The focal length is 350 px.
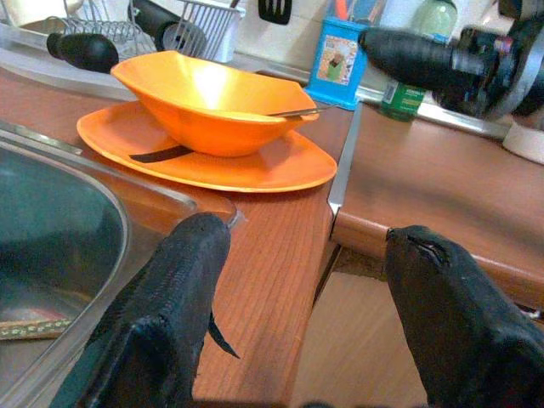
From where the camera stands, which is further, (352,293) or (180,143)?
(352,293)

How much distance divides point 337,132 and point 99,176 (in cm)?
35.1

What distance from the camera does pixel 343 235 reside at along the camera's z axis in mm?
316

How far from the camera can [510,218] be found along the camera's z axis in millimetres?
372

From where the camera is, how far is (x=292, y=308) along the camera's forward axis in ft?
0.647

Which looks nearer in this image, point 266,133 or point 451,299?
point 451,299

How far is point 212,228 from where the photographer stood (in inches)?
3.61

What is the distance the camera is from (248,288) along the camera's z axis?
7.92 inches

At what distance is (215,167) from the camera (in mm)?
300

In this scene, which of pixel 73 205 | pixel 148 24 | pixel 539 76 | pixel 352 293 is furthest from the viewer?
pixel 148 24

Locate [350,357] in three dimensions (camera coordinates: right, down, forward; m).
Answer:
(0.097, 0.190, 0.433)

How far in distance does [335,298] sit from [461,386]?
33.5cm

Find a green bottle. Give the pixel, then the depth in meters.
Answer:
(436, 19), 0.633 meters

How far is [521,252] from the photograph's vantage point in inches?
12.40

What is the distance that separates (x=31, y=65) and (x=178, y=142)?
241 millimetres

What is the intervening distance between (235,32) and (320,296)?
20.56 inches

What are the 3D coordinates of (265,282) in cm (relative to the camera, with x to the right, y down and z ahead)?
(-0.5, 4.6, 20.9)

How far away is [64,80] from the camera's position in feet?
1.275

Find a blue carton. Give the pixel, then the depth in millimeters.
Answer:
(339,64), 623 millimeters
